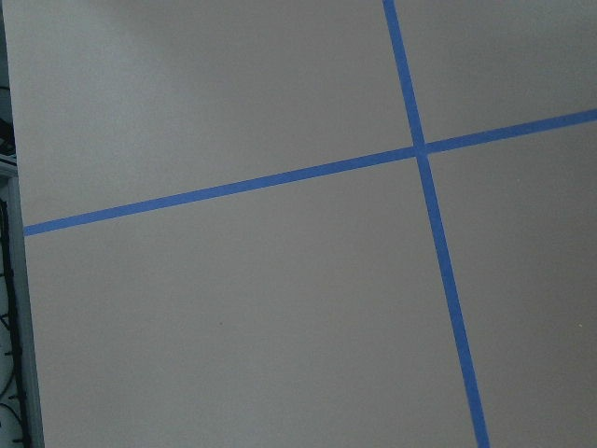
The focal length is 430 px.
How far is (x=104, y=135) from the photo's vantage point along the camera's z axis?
1.447 ft

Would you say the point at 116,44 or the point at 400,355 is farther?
the point at 116,44

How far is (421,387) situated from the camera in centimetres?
37.3

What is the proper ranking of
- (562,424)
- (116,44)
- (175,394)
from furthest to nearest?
(116,44) → (175,394) → (562,424)

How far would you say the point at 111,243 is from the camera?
42.9 cm

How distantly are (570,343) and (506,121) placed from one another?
196 mm

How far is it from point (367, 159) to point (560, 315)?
8.28 inches

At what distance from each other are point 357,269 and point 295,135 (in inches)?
5.45

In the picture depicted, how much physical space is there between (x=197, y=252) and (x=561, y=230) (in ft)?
1.06

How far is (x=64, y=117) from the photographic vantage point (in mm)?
450

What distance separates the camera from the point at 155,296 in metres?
0.42

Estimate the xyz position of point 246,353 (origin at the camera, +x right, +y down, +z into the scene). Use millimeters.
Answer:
(-48, 117, 399)

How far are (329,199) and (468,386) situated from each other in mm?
201

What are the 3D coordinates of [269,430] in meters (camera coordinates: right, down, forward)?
(-0.026, 0.184, 0.389)

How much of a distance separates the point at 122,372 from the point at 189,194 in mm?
182

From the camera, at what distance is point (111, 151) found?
0.44m

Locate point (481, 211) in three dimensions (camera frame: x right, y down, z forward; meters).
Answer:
(0.161, -0.013, 0.379)

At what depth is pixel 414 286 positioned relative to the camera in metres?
0.38

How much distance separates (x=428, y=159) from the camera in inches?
15.38

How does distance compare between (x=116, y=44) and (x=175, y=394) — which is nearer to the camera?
(x=175, y=394)

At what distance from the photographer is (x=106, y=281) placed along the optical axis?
0.42 m

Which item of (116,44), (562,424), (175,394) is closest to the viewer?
(562,424)
